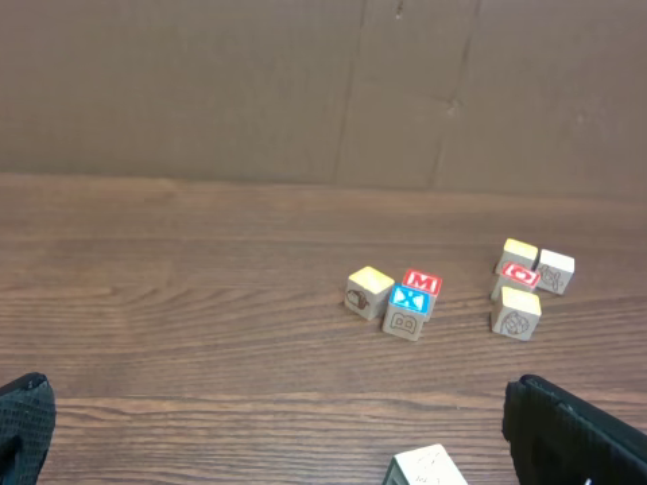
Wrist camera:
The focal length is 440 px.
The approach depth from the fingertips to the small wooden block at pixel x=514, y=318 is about 23.1 cm.
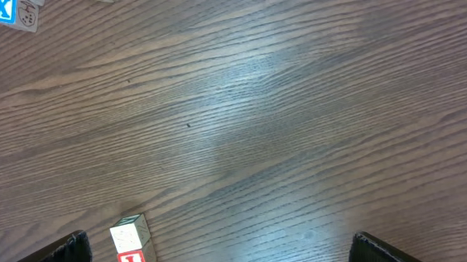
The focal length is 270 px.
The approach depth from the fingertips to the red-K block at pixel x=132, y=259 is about 14.5 cm.
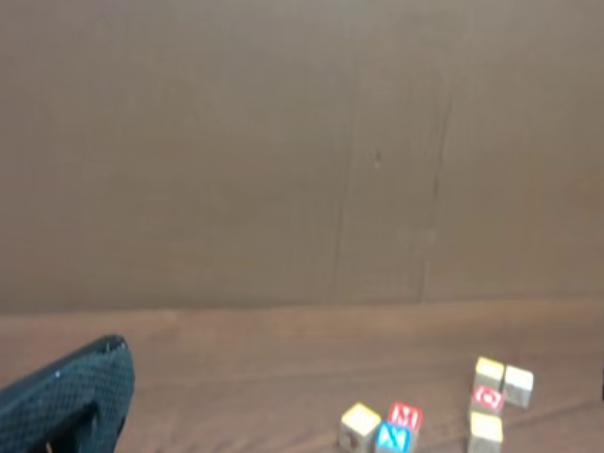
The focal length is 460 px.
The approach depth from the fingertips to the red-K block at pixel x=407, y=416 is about 24.9 cm.
